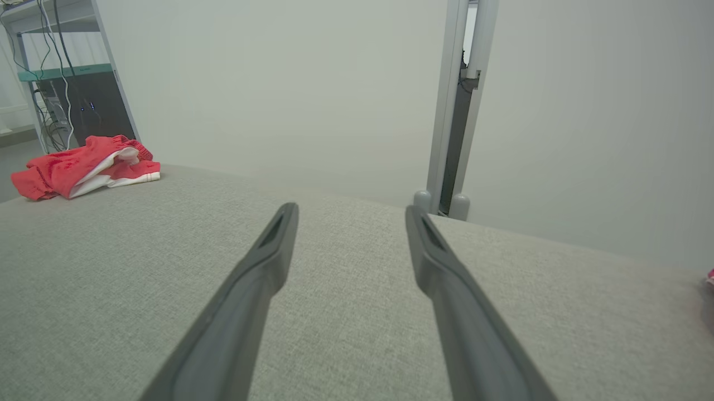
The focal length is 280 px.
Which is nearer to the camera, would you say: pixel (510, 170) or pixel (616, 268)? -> Pixel (616, 268).
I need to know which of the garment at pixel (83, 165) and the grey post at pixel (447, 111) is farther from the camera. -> The grey post.
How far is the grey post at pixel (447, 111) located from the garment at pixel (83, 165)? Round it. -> 0.61 m.
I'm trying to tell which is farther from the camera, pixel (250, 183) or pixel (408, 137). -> Pixel (408, 137).
